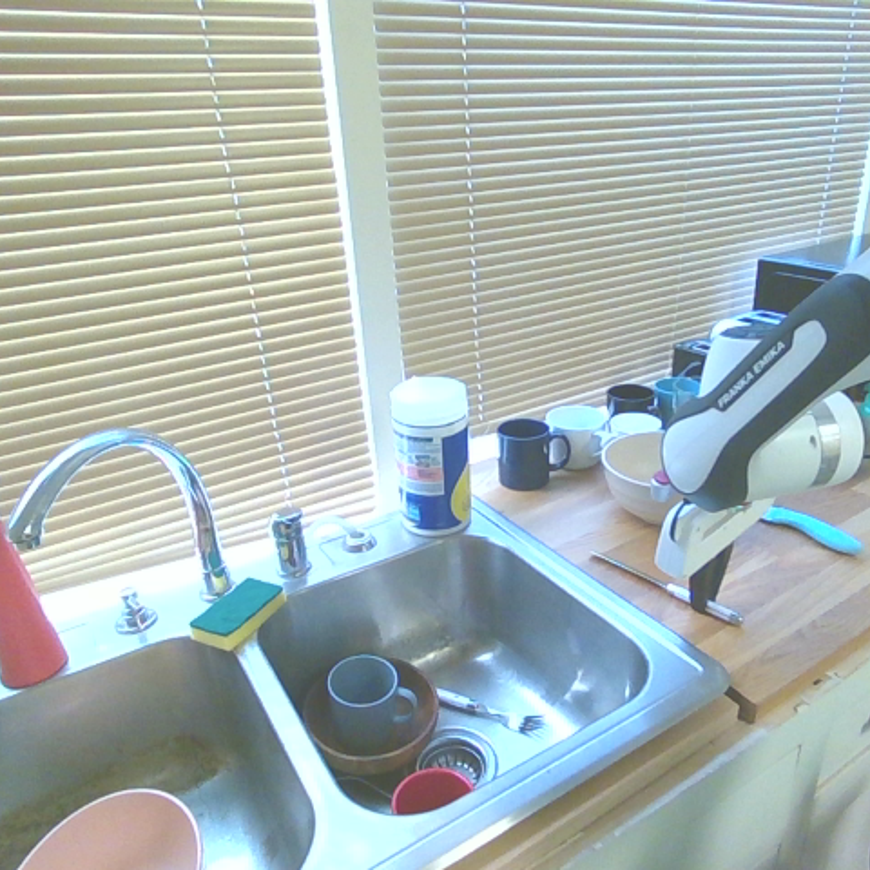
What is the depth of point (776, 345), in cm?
52.6
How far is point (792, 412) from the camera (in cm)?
52.7
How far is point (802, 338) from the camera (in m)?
0.507
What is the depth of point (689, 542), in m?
0.728
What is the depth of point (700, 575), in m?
0.815
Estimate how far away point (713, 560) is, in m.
0.807
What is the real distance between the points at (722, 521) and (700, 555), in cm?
4.8
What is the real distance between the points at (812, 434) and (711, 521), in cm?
16.8
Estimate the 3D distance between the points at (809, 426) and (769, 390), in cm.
10.5
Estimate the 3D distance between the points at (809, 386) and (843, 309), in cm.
5.9
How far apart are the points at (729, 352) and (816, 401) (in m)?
0.173
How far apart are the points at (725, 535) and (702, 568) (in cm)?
4.8
